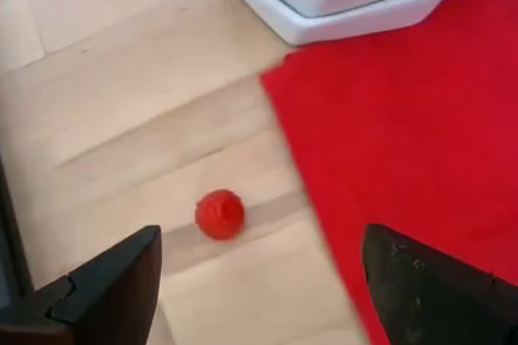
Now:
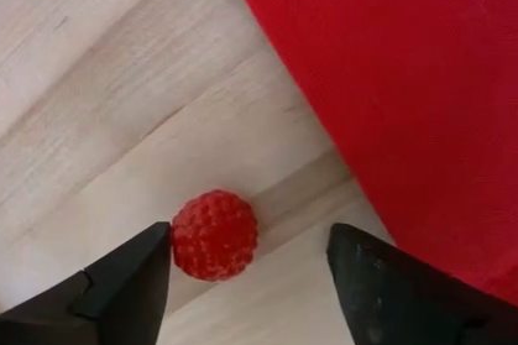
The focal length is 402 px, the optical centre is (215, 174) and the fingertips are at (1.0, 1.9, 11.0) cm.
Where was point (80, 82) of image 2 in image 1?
[165, 123]
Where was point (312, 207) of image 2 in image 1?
[283, 219]
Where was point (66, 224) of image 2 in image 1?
[127, 199]
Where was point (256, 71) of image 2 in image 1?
[269, 138]
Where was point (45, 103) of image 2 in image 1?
[139, 129]
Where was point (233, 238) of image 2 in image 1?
[235, 221]
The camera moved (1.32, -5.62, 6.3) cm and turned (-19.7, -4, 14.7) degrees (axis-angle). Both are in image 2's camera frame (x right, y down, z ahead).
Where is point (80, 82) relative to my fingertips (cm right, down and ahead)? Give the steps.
Same point in image 1: (165, 123)
Lens distortion: small
Corrected for the turn = (165, 123) rotated by (19.7, 4, -14.7) degrees = (158, -15)
Shift in y = -15 - 82 = -97 px
Pixels from centre = -15 - 174 = -189 px
Depth = (focal length * move down - pixels from centre * move ahead) / shift = (402 * (-5.62) - (-189) * 6.3) / (-97) = (-2259.24 - (-1190.7)) / (-97) = -1068.54 / (-97) = 11.0 cm
Right of the camera = (x - centre x) * depth / focal length = (80 - 215) * 11.0 / 402 = -3.7 cm
Down from the camera = (y - centre y) * depth / focal length = (82 - 174) * 11.0 / 402 = -2.5 cm
Offset = (right, down, depth) - fingertips = (-3.7, -2.5, 11.0) - (1.0, 1.9, 11.0) = (-4.7, -4.4, 0.0) cm
Between the fingers? no
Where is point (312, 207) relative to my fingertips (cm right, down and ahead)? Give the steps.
Same point in image 1: (283, 219)
Lens distortion: small
Corrected for the turn = (283, 219) rotated by (19.7, 4, -14.7) degrees = (306, 56)
Shift in y = 56 - 207 = -151 px
Pixels from centre = 56 - 174 = -118 px
Depth = (focal length * move down - pixels from centre * move ahead) / shift = (402 * (-5.62) - (-118) * 6.3) / (-151) = (-2259.24 - (-743.4)) / (-151) = -1515.84 / (-151) = 10.0 cm
Right of the camera = (x - centre x) * depth / focal length = (312 - 215) * 10.0 / 402 = 2.4 cm
Down from the camera = (y - centre y) * depth / focal length = (207 - 174) * 10.0 / 402 = 0.8 cm
Offset = (right, down, depth) - fingertips = (2.4, 0.8, 10.0) - (1.0, 1.9, 11.0) = (1.4, -1.1, -1.0) cm
Between the fingers? maybe
